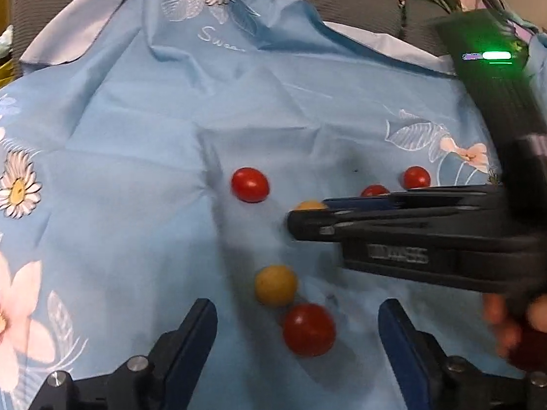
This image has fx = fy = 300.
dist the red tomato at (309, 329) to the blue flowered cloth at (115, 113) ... 24.0cm.
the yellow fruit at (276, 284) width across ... 2.6cm.
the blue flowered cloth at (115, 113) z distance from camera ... 21.7cm.
